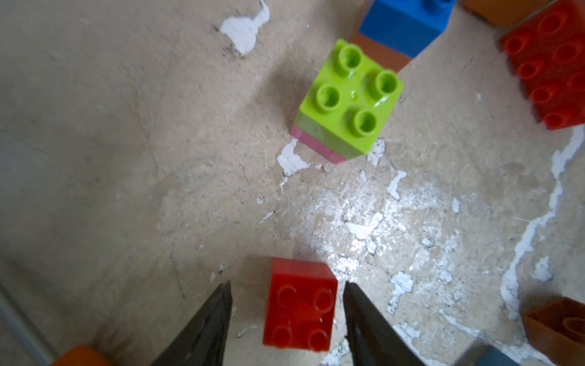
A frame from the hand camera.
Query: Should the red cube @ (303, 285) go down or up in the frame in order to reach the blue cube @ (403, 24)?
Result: up
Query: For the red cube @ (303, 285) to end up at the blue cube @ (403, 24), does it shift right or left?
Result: right
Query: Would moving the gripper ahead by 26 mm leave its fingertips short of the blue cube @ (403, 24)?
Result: yes
